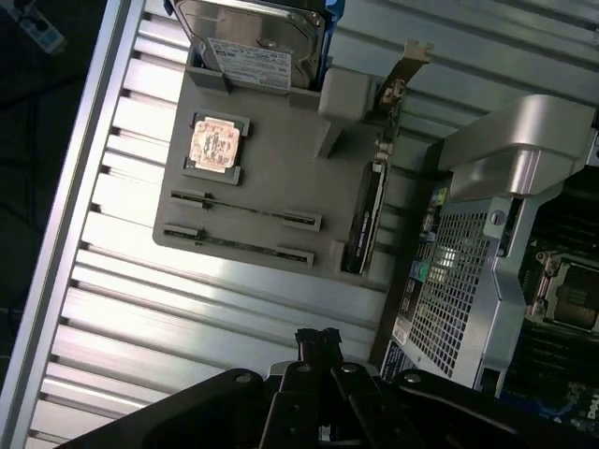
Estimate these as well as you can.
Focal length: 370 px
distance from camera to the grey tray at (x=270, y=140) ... 14.2 in.
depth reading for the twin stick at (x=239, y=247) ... 14.2 in.
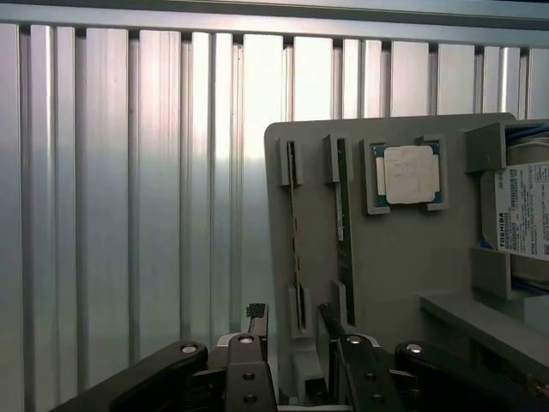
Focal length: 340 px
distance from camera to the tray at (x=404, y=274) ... 10.6 in.
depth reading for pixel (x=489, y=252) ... 9.9 in.
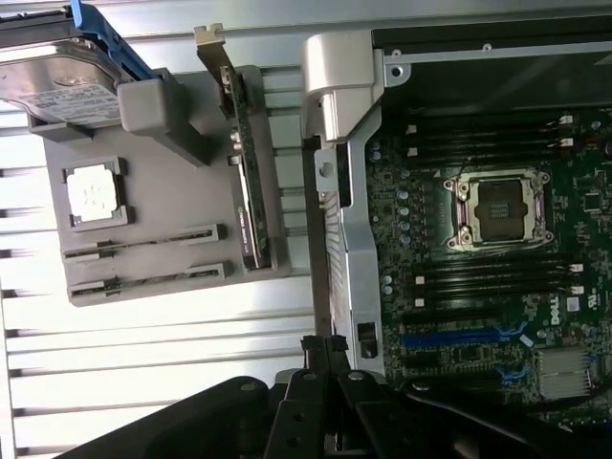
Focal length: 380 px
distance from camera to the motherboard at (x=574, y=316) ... 14.2 in.
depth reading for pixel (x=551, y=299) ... 14.1 in.
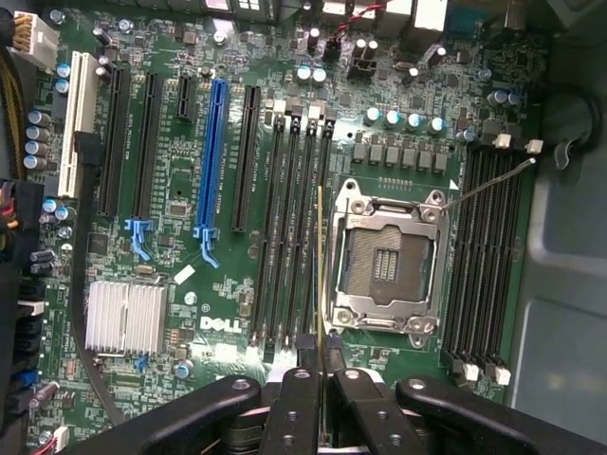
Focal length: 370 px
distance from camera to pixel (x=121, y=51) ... 9.1 in.
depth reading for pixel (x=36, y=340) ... 9.1 in.
